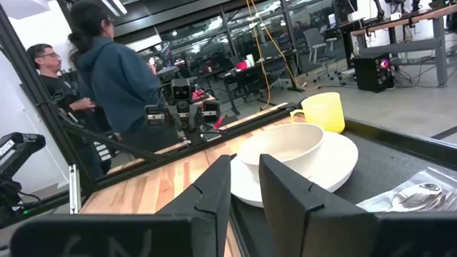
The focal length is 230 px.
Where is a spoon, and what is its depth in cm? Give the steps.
Position in the image: (413, 198)
Opposite edges: (391, 203), (441, 192)
Apparent size = √((441 - 391)² + (203 - 192)²) = 51 px
Physical size ≈ 6.2 cm
Depth = focal length · physical size / apparent size = 230 · 6.2 / 51 = 28.0 cm
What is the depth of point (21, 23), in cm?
275.7
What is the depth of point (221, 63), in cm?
436.0
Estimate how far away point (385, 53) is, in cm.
285.5
